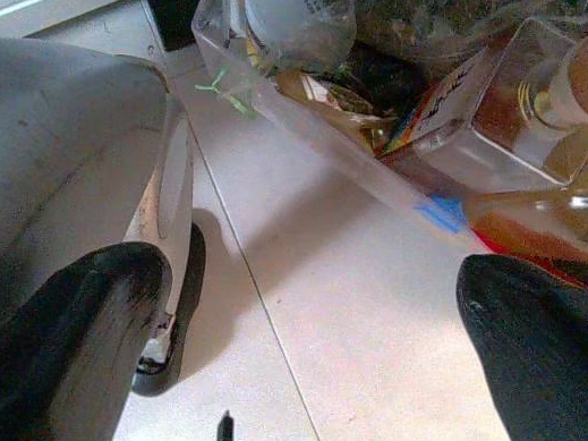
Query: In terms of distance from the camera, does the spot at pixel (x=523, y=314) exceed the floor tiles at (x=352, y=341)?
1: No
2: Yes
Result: 1: No
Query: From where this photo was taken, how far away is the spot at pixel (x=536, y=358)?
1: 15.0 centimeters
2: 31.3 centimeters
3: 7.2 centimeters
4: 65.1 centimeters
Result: 3: 7.2 centimeters
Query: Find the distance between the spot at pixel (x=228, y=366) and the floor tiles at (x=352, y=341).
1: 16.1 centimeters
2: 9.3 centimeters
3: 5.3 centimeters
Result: 1: 16.1 centimeters
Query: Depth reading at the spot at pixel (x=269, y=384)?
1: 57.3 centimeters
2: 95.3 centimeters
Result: 1: 57.3 centimeters
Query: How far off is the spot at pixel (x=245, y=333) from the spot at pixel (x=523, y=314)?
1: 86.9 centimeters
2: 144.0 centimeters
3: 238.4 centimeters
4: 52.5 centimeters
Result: 4: 52.5 centimeters
